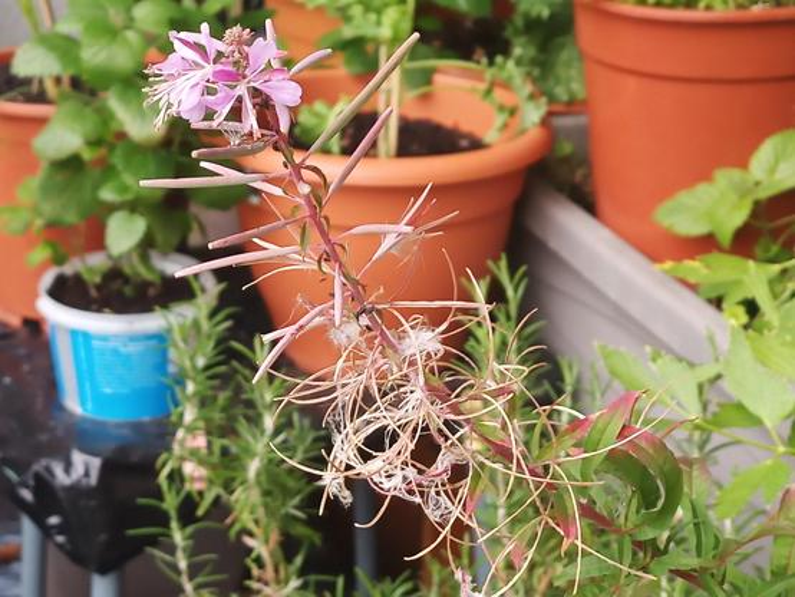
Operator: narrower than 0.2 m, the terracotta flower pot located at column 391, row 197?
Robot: No
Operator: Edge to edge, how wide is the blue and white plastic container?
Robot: Roughly 0.14 m
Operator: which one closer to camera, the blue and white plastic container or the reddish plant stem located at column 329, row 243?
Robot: The reddish plant stem
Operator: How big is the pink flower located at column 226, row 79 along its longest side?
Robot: Roughly 0.06 m
